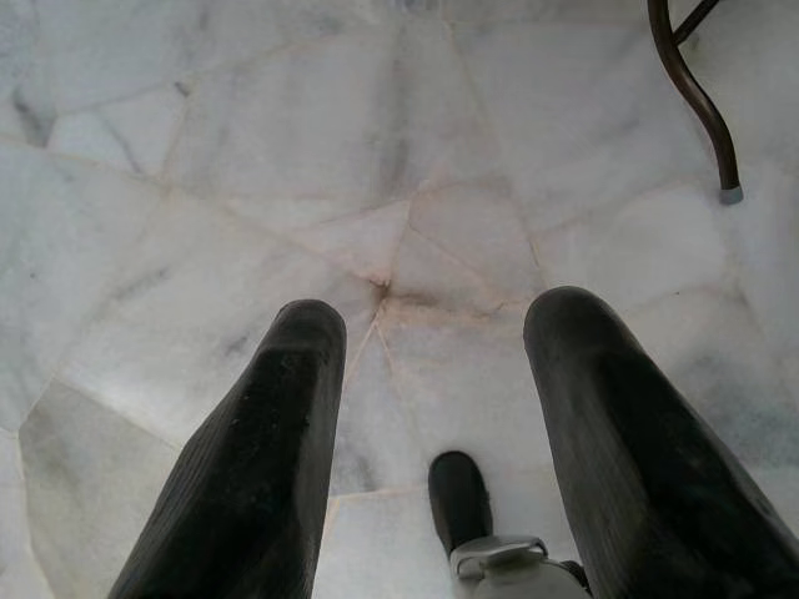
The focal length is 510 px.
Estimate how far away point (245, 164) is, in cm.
75.6
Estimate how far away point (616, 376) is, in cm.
7.2
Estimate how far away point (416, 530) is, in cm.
62.8
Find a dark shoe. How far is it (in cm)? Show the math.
Position in the image: (458, 496)
Endpoints: (432, 508), (486, 490)
Size in pixels = √((486 − 432)² + (508 − 490)²) = 57 px
Physical size ≈ 7.0 cm
Distance = focal length × physical size / size in pixels = 510 × 7.0 / 57 = 62.6 cm
